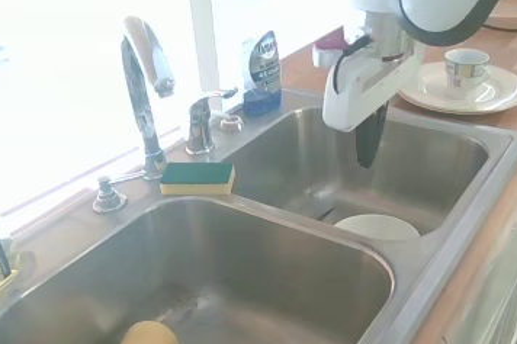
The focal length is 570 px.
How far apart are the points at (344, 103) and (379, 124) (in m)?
0.125
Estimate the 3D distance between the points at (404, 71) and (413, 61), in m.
0.025
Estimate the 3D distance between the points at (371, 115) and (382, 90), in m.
0.035
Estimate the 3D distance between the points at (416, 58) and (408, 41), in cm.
10.8
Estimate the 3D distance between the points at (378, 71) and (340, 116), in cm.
8.0
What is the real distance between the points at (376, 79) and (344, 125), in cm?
7.7
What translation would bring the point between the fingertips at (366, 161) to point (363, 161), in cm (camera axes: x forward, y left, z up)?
-0.8, 0.5, -0.1
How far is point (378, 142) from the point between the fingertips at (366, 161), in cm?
3.4
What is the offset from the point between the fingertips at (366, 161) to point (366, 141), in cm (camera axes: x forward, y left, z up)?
-3.7, 0.4, 2.4
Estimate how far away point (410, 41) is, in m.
0.655
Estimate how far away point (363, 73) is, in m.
0.639
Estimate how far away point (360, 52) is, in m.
0.648
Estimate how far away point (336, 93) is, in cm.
64.0
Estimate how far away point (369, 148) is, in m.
0.759
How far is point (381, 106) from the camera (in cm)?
73.4
